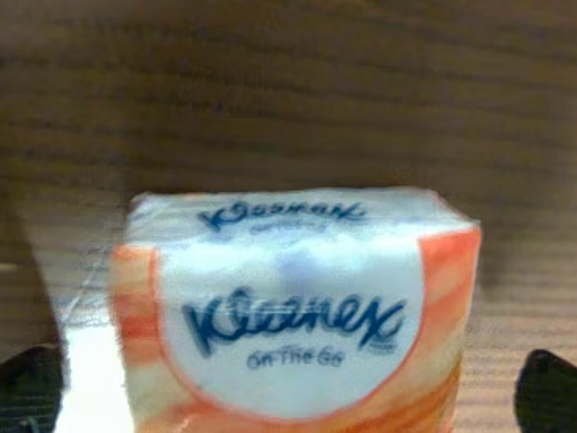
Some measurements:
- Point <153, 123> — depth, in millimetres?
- 86 mm
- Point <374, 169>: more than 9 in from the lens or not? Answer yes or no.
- no
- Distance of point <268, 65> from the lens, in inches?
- 3.4 in
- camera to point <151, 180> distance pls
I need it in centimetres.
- 8.9 cm
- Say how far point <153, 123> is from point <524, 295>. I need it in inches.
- 3.4 in
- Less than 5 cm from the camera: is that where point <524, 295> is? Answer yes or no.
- no
